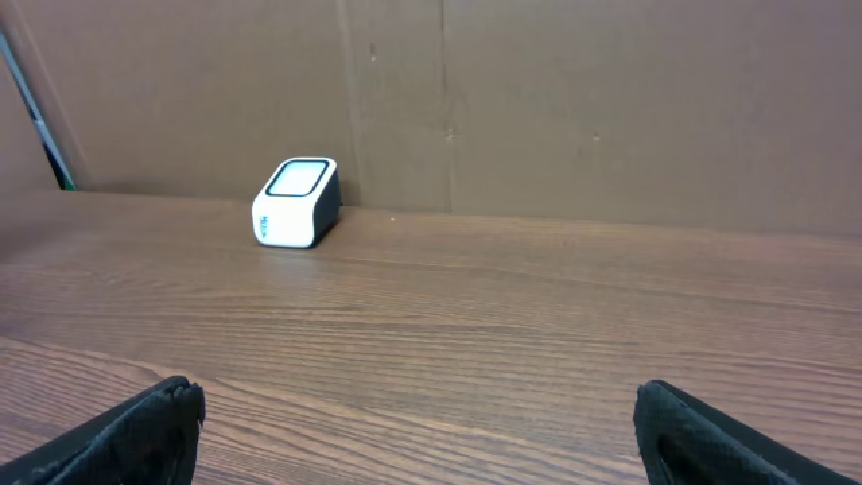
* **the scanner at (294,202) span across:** 120 millimetres.
